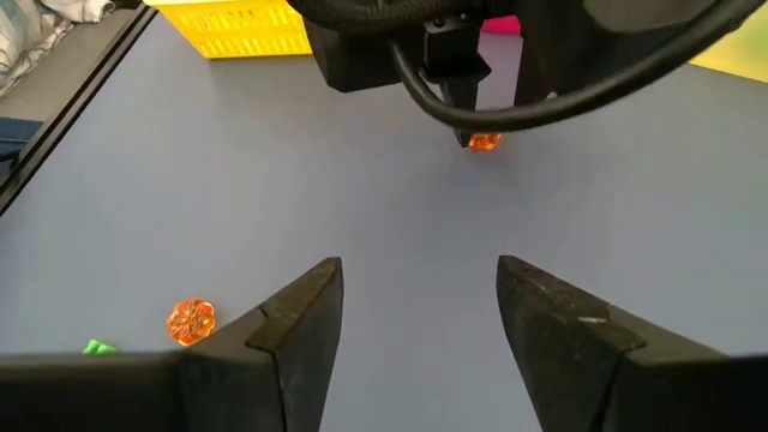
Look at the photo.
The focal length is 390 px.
Which direction and how far sideways to align the fingertips with the yellow slotted plastic bin at (x=231, y=28)?
Answer:
That's 11.7 cm to the left.
Suppose you drive the end effector forward by 16 cm. Would you still come up short of the yellow slotted plastic bin at (x=231, y=28)? Return a boolean.
Answer:
true
Should the arm shift up or down, in the image from its camera, to be aimed at the yellow slotted plastic bin at (x=231, y=28)?
Answer:
Head up to aim at the yellow slotted plastic bin at (x=231, y=28).
